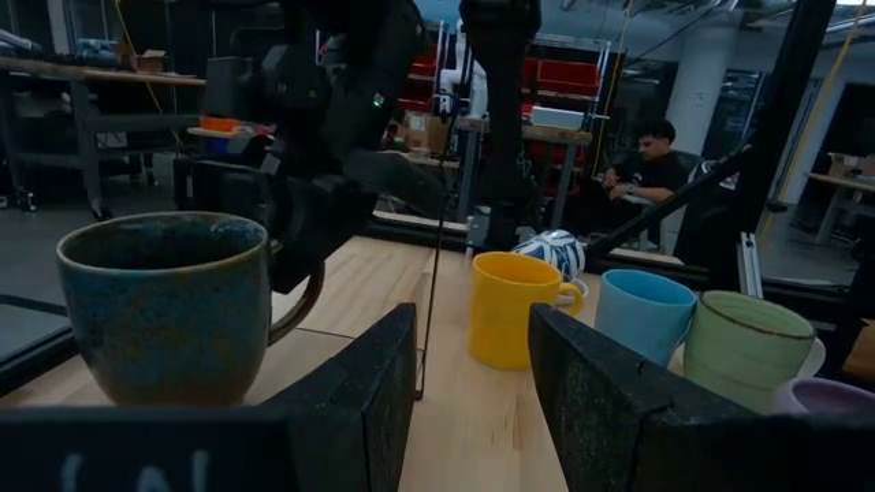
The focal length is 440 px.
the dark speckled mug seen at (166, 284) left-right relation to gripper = left
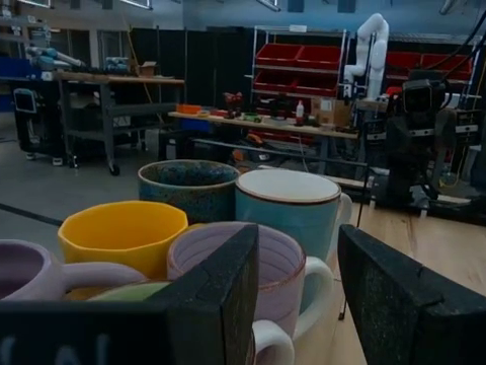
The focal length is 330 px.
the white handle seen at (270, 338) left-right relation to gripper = left
